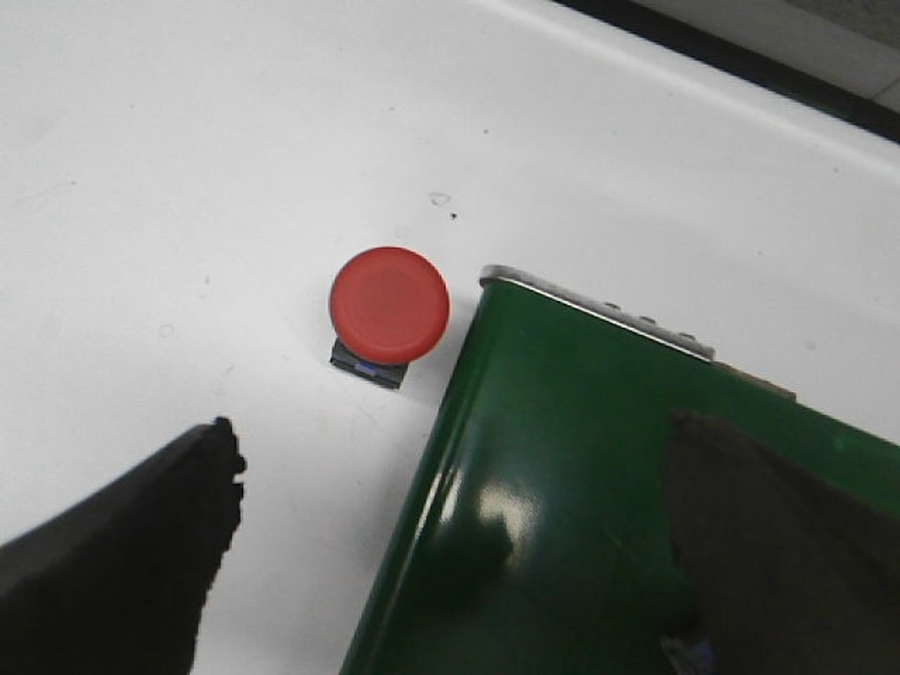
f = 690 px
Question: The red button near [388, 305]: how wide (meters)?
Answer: Roughly 0.038 metres.

